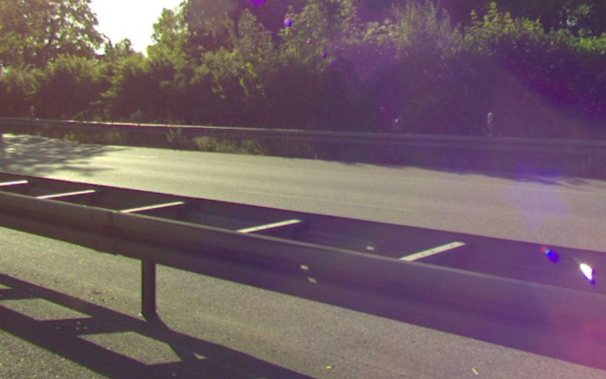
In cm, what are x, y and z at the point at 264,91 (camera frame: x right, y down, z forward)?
(-132, -328, 2675)

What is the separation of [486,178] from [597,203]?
4110 mm

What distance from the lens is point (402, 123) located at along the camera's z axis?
2235cm

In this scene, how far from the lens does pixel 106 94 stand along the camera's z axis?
110 ft

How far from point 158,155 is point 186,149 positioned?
7.14 ft

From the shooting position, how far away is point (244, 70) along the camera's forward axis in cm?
2869

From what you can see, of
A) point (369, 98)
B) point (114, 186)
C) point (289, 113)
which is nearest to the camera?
point (114, 186)

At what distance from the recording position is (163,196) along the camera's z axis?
14.5m

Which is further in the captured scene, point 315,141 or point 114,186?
point 315,141

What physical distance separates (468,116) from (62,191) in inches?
425

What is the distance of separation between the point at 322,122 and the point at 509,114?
6.65 meters

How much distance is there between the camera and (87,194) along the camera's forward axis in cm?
1517

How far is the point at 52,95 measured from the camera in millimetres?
40377

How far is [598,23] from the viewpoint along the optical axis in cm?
3558

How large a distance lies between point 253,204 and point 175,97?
1908cm

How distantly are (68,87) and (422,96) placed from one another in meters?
23.2

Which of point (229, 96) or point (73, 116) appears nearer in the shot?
point (229, 96)

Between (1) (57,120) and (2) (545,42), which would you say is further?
(1) (57,120)

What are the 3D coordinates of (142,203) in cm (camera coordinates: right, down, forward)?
(-269, 20, 1351)

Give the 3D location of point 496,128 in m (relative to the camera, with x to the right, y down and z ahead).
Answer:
(5.15, -1.55, 20.47)

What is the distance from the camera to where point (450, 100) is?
2100 centimetres

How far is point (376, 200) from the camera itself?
1322 cm

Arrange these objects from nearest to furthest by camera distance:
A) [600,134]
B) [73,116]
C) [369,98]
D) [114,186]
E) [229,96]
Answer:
[114,186], [600,134], [369,98], [229,96], [73,116]
